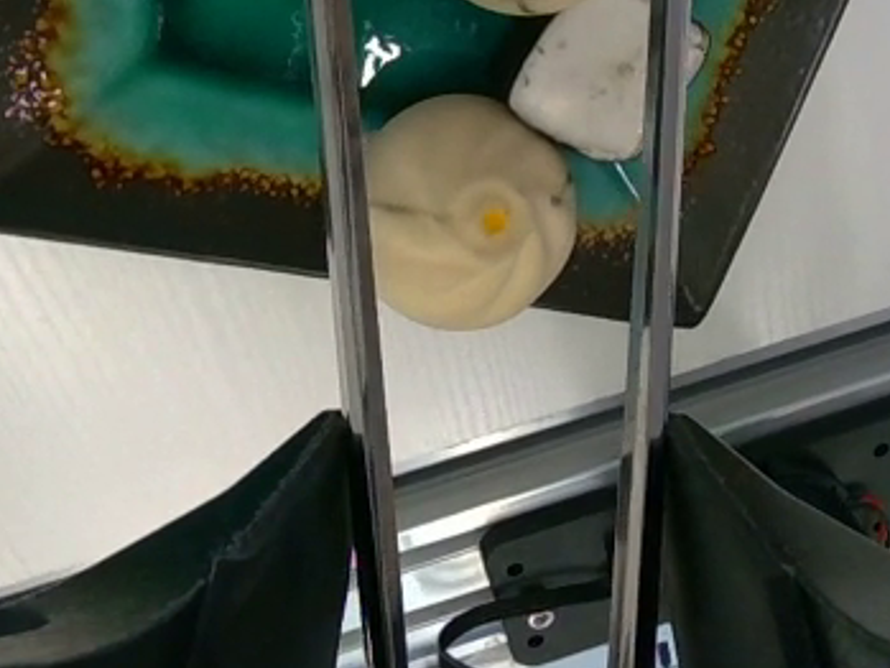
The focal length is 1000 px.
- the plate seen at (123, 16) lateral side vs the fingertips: left
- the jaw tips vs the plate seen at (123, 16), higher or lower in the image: lower
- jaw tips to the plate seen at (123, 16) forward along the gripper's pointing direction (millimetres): 117
